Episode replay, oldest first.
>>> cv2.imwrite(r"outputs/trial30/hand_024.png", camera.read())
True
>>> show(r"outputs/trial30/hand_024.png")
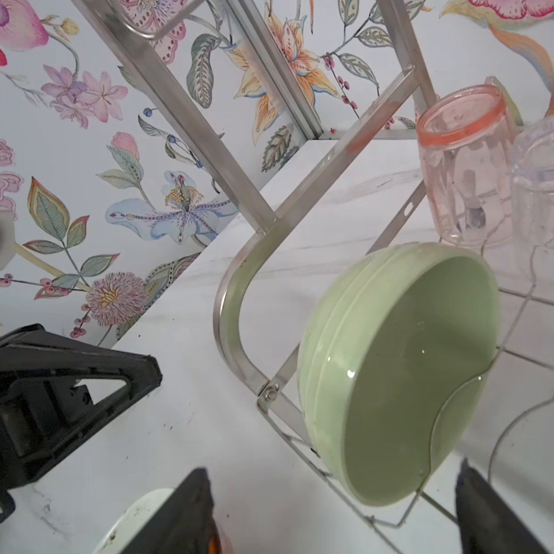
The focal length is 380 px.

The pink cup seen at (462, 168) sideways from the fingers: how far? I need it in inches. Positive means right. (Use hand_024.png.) 3.7
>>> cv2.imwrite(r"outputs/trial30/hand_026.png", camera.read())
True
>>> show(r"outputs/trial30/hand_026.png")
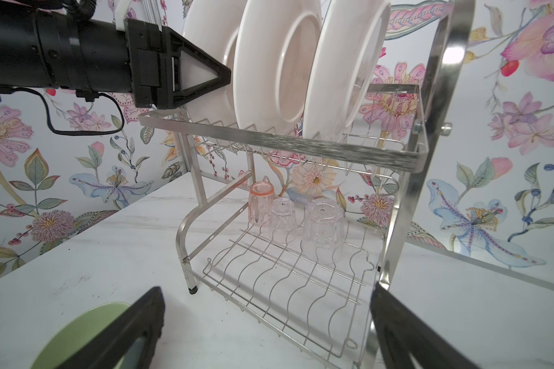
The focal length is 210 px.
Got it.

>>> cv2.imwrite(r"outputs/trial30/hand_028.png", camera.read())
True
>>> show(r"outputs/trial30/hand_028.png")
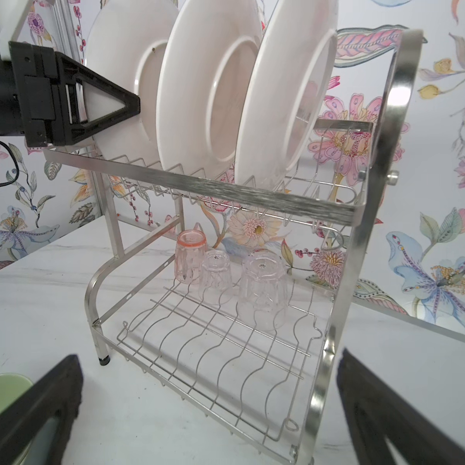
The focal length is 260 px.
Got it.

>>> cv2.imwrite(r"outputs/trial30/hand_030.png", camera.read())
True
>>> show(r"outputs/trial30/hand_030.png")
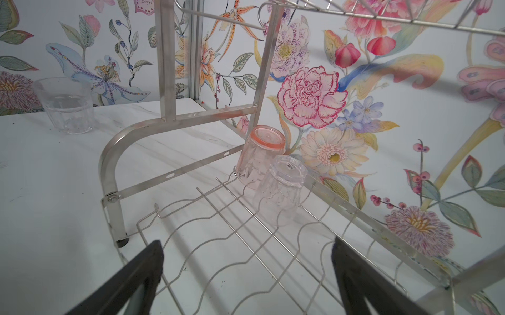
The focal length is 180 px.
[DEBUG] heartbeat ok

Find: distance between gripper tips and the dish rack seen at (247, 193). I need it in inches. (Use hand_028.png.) 3.9
